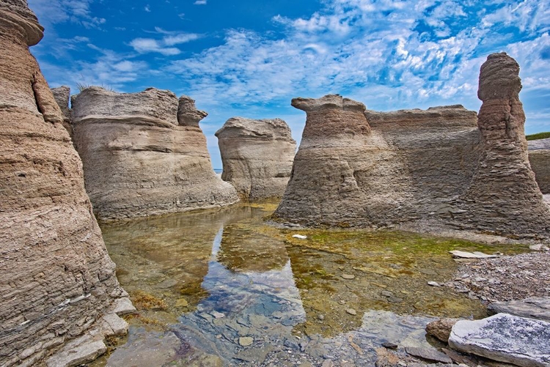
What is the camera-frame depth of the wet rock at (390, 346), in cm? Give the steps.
Edges: (381, 344), (398, 346)
Real span across the line of sight ~ 23.3 cm
Apparent span = sqrt((398 - 381)**2 + (346 - 344)**2) = 17 px
Focal length ~ 320 px
Distance = focal length * real span / apparent span = 320 * 23.3 / 17 = 438.6 cm
